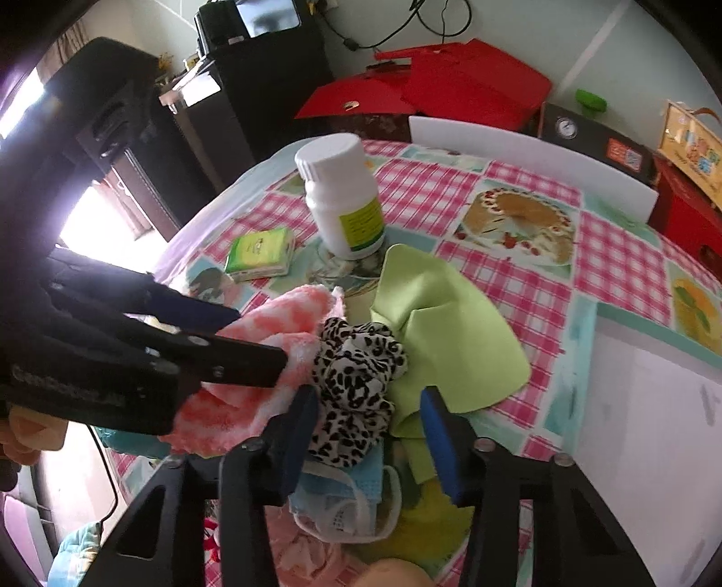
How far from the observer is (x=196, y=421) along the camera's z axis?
111 mm

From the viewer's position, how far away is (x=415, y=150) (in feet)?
1.087

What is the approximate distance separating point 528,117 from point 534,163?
7.0 centimetres

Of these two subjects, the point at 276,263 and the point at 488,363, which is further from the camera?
the point at 276,263

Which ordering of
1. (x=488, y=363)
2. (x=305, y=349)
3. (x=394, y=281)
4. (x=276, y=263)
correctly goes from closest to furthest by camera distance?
(x=305, y=349)
(x=488, y=363)
(x=394, y=281)
(x=276, y=263)

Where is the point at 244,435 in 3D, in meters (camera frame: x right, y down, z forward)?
(-0.052, 0.050, 0.103)

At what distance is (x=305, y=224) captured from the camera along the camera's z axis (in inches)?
11.35

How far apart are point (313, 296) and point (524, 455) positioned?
0.156 m

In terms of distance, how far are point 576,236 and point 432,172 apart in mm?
182

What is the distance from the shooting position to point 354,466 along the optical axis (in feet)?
0.396

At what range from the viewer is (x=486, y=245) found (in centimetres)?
22.1

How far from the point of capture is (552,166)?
275mm

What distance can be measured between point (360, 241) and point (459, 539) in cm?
22.3

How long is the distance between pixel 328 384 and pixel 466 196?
247 mm

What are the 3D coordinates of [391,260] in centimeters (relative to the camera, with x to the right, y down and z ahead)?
(1.8, -4.3, 20.0)

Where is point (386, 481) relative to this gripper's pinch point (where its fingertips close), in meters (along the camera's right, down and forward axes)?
(0.010, 0.053, 0.005)

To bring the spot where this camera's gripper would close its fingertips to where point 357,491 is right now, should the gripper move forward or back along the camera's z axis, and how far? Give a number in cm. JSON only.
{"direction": "back", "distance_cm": 2.1}

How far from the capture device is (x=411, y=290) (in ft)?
0.634

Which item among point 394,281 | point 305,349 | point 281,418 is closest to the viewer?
point 281,418

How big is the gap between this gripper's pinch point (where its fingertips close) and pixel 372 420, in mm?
12

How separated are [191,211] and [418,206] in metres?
0.594

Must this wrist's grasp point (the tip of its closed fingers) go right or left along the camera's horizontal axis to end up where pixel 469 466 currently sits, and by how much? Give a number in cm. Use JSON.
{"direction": "right", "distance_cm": 3.0}

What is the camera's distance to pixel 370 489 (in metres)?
0.115

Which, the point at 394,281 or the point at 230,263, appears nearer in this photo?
the point at 394,281

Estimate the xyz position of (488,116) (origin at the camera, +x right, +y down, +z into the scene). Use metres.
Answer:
(0.177, -0.291, 0.291)

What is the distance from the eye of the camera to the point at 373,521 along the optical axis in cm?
11.2
